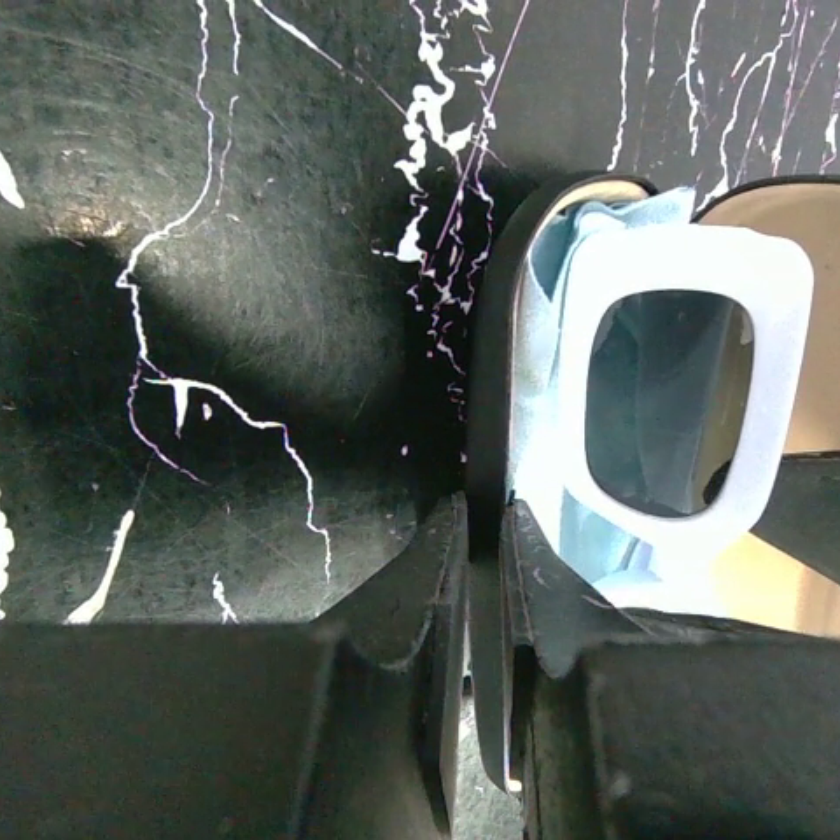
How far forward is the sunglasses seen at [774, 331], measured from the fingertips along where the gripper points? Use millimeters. ~14 millimeters
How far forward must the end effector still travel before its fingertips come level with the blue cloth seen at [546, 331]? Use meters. ~0.014 meters
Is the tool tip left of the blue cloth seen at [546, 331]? yes
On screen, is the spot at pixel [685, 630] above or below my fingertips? below
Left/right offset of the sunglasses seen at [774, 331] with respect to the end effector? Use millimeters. right 55 millimeters
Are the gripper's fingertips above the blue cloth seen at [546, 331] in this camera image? no
